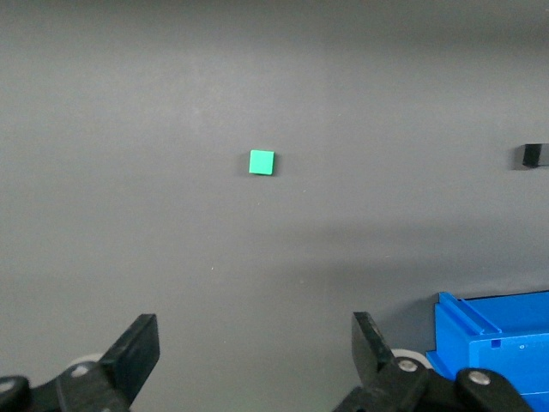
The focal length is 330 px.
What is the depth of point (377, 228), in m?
0.57
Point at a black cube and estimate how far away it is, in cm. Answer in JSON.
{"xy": [533, 155], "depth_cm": 52.6}
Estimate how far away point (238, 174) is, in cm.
55.7
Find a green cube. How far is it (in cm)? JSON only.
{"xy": [262, 162], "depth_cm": 52.4}
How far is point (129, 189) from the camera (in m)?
0.56
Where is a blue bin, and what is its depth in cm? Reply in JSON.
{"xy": [493, 344], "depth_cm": 45.1}
